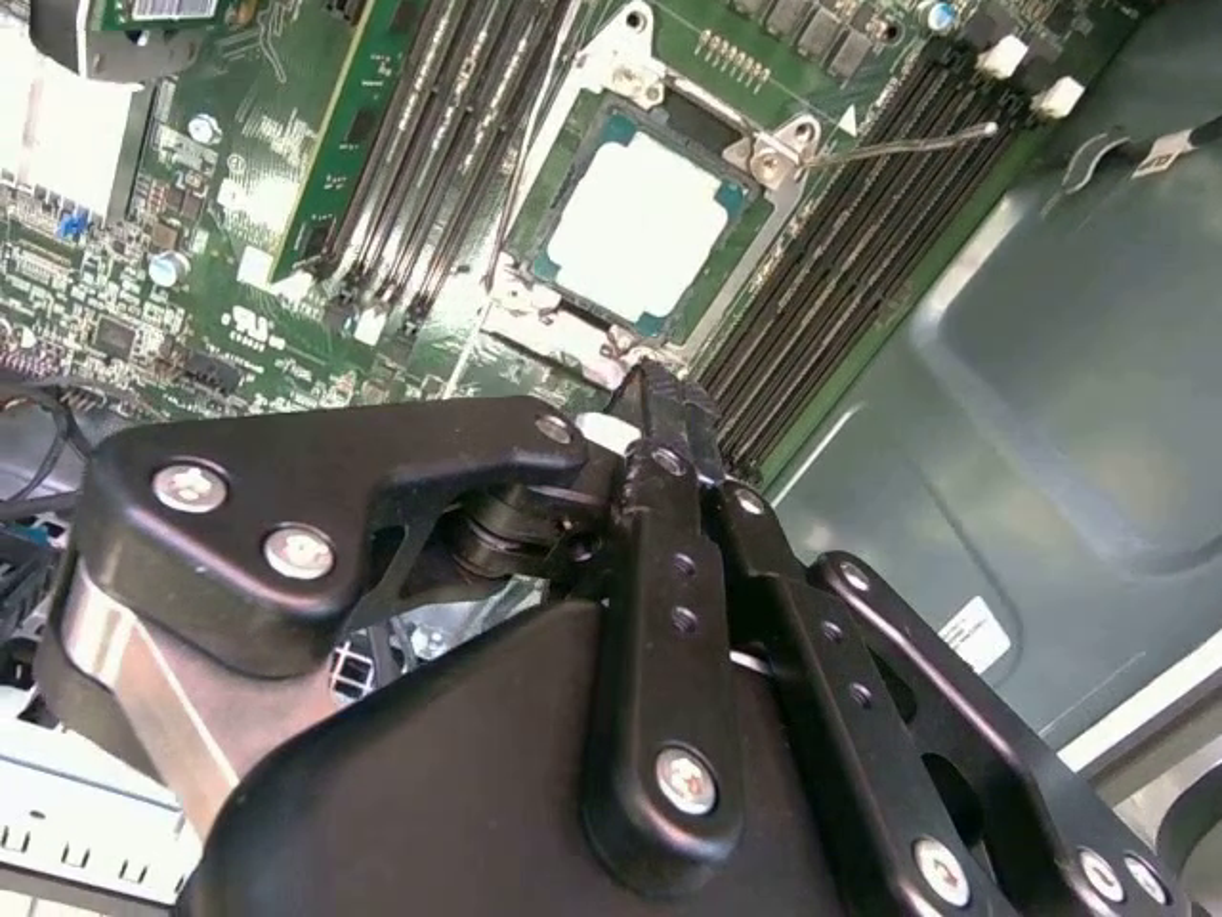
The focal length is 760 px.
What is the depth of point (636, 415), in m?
0.148
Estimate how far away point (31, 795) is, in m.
0.238
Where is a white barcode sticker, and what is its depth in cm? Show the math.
Location: (974, 631)
Endpoints: (957, 614), (999, 656)
Apparent size = sqrt((999 - 957)^2 + (656 - 614)^2) = 59 px
Real size ≈ 1.4 cm
Depth = focal length * real size / apparent size = 760 * 1.4 / 59 = 18.0 cm
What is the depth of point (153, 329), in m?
0.243
